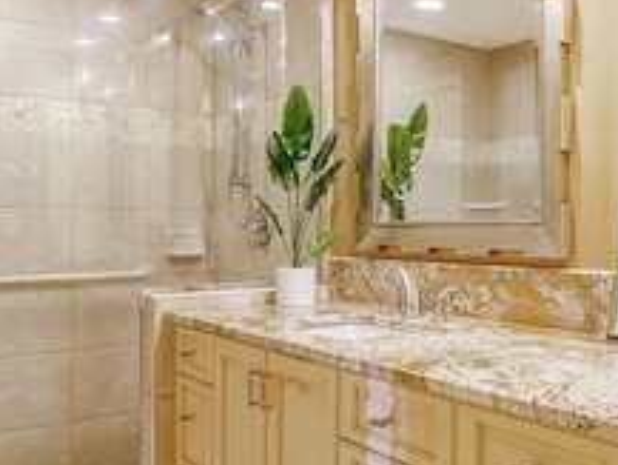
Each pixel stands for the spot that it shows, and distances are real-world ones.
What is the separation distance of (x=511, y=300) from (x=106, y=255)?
1.83m

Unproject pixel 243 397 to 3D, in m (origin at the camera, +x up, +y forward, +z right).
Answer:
(-0.40, 1.89, -0.14)

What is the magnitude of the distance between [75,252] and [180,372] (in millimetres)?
1017

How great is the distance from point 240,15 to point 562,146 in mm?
1767

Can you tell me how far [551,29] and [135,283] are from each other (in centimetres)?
201

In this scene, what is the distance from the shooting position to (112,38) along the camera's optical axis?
3164 millimetres

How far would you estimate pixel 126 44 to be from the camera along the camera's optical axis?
3153 mm

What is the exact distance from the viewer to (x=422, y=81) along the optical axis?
2.22m

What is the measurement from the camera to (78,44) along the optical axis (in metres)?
3.22

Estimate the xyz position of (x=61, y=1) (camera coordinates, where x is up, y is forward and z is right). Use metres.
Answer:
(0.92, 3.20, -0.92)

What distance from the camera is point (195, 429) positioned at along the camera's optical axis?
2.21 meters

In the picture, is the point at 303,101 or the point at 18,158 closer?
the point at 303,101

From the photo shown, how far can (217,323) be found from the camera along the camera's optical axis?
2.05 m

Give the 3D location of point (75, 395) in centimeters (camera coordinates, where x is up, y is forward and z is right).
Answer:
(-65, 328, -88)

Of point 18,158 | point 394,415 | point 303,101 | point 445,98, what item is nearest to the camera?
point 394,415

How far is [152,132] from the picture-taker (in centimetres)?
319

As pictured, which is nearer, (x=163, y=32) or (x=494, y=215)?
(x=494, y=215)

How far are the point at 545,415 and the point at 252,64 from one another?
7.59 feet

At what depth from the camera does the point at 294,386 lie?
1653mm

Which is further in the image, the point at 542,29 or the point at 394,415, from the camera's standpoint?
the point at 542,29

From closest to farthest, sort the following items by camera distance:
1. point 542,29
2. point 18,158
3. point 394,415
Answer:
point 394,415, point 542,29, point 18,158

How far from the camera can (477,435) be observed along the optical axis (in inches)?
45.2

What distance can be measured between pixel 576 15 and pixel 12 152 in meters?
2.22
